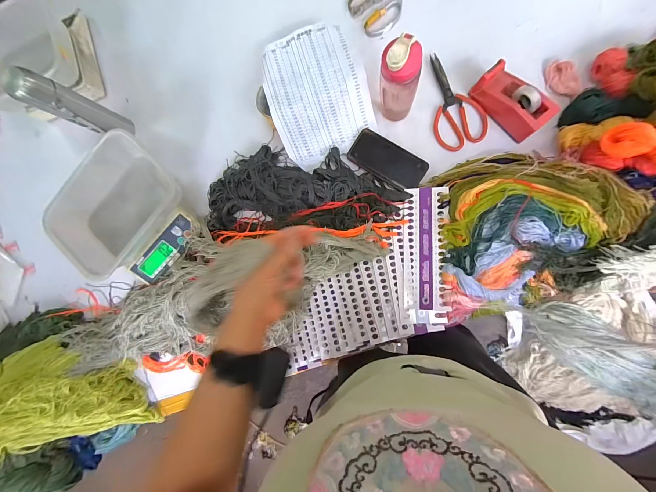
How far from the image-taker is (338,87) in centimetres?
57.9

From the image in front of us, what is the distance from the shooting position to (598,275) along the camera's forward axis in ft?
1.758

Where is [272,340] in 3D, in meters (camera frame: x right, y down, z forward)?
(-0.119, 0.204, 0.617)

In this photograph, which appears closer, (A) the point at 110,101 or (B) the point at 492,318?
(A) the point at 110,101

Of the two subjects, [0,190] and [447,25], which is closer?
[447,25]

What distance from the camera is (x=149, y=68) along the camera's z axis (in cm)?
72.6

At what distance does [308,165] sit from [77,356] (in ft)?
2.305

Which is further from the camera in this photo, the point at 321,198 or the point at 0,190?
the point at 0,190

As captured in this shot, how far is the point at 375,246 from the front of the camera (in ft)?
1.908

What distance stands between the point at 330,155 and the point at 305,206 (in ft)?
0.424

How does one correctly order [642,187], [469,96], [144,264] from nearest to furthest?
[642,187], [469,96], [144,264]

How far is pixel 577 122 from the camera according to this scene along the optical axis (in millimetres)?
546

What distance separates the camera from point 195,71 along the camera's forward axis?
719 mm

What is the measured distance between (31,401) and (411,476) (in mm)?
828

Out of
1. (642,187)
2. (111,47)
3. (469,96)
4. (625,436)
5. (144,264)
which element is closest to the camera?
(642,187)

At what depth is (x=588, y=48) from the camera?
0.570m

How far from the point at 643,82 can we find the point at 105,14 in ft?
3.867

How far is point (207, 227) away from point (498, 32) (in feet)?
2.486

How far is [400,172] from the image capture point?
621 millimetres

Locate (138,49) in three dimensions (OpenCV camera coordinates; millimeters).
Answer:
(-483, -502, 732)

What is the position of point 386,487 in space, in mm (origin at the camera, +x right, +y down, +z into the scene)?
(37, 154, 184)

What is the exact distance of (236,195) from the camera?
2.125 ft

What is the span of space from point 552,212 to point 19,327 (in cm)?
125.8
